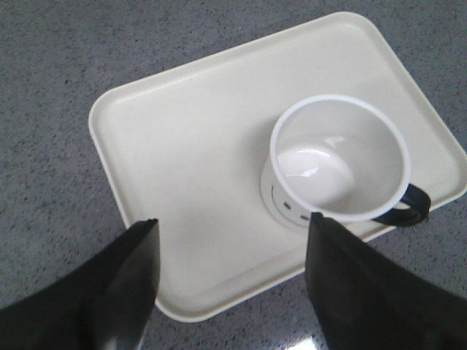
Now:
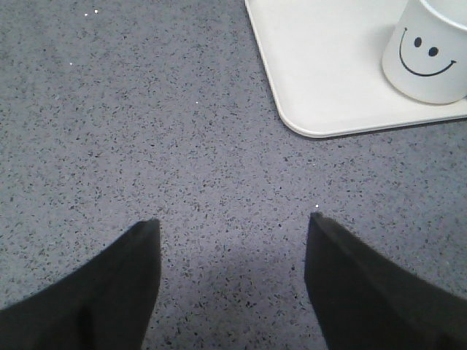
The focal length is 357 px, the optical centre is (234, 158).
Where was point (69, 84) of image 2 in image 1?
out of view
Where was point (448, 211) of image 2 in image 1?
out of view
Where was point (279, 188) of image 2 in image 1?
out of view
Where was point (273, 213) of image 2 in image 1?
out of view
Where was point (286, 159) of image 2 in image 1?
out of view
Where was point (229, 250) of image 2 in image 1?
out of view
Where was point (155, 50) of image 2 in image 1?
out of view
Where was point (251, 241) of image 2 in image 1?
out of view
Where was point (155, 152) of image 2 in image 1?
out of view
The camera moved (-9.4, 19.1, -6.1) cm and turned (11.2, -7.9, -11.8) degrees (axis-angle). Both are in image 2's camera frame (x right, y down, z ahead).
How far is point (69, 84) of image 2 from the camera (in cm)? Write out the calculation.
In image 1: out of view, so can't triangulate
Depth by eye ≈ 34.3 cm
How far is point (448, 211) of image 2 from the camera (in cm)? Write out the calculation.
In image 1: out of view, so can't triangulate
Depth by eye ≈ 28.5 cm
